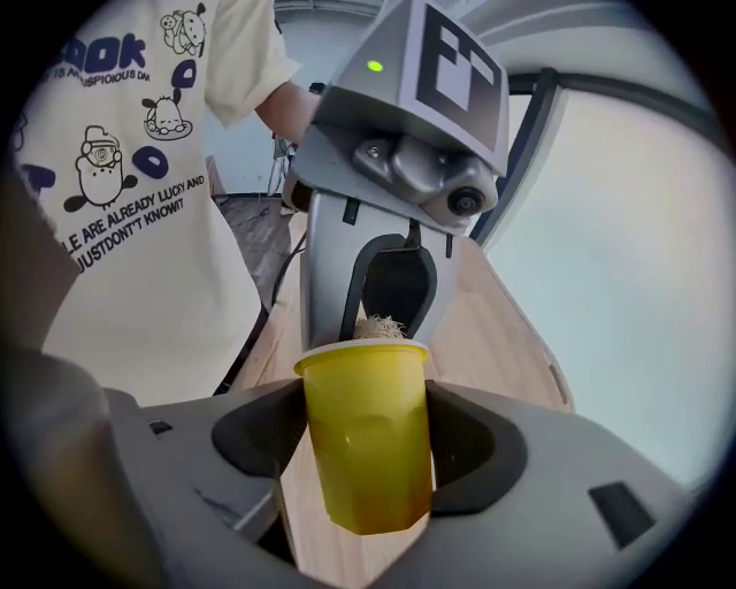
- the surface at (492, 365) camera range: 0.300 m.
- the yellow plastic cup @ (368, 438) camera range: 0.052 m.
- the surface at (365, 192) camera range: 0.083 m.
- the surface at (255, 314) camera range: 0.251 m.
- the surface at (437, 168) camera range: 0.079 m.
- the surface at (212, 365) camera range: 0.167 m.
